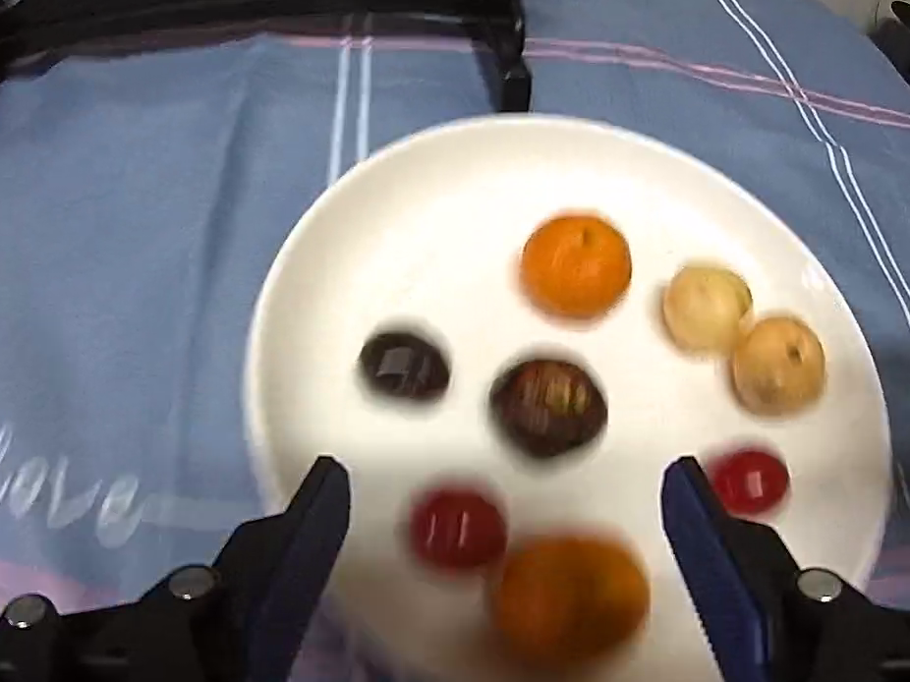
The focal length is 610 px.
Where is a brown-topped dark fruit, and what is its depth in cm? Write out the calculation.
Pixel: (549, 411)
Edge pixels: (500, 430), (594, 383)
Span in the image = √((594 - 500)² + (430 - 383)²) = 105 px
Physical span ≈ 3.7 cm
Distance = focal length · physical span / span in the image = 610 · 3.7 / 105 = 21.5 cm
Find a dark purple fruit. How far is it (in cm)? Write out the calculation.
Pixel: (402, 366)
Edge pixels: (359, 359), (449, 372)
Span in the image = √((449 - 359)² + (372 - 359)²) = 91 px
Physical span ≈ 3.1 cm
Distance = focal length · physical span / span in the image = 610 · 3.1 / 91 = 20.8 cm
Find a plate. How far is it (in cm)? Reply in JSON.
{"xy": [418, 237], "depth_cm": 25.1}
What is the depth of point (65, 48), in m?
0.288
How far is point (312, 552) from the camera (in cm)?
9.2
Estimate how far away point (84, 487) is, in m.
0.171
